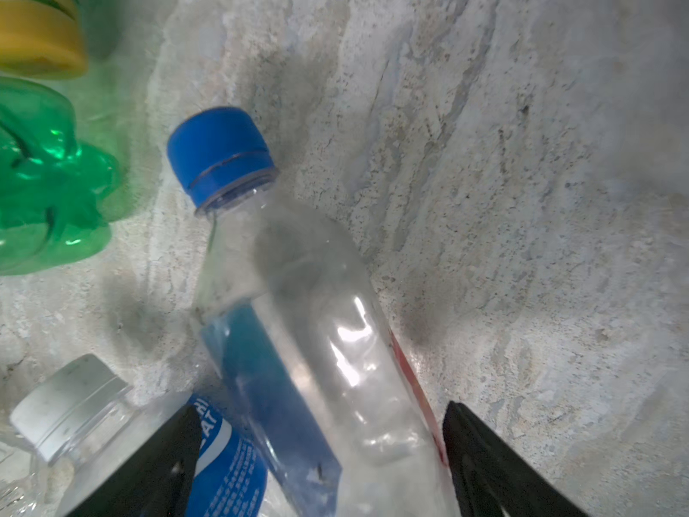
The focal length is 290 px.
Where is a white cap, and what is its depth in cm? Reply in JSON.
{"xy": [66, 403], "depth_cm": 10.6}
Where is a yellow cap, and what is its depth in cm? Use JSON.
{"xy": [23, 36], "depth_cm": 8.8}
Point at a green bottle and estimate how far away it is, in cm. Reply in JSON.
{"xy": [3, 187], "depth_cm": 8.6}
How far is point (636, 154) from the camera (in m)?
0.111
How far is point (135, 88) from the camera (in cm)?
12.4
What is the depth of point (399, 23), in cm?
11.1
